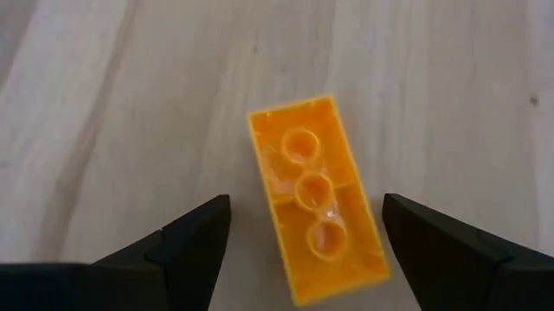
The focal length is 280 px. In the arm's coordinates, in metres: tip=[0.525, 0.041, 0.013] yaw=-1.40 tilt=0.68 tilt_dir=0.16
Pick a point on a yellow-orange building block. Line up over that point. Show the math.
Yellow-orange building block: pixel (316, 199)
Going straight down, the gripper lands at: (304, 204)
Offset right in the picture ≈ 0.002 m
Offset up in the picture ≈ 0.000 m
Picture right, in the arm's axes = (cos(yaw), sin(yaw)) = (cos(-1.40), sin(-1.40)) = (0.170, -0.985)
Picture up, in the arm's axes = (-sin(yaw), cos(yaw)) = (0.985, 0.170)
Move = offset right · picture right + offset up · picture up = 0.002 · (0.170, -0.985) + 0.000 · (0.985, 0.170) = (0.000, -0.002) m
Goal = tip + move = (0.525, 0.041) + (0.000, -0.002) = (0.525, 0.039) m
Length of the move = √(0.000² + (-0.002)²) = 0.002 m
Lined up before moving (within 0.02 m)? 0.002 < 0.02, so yes
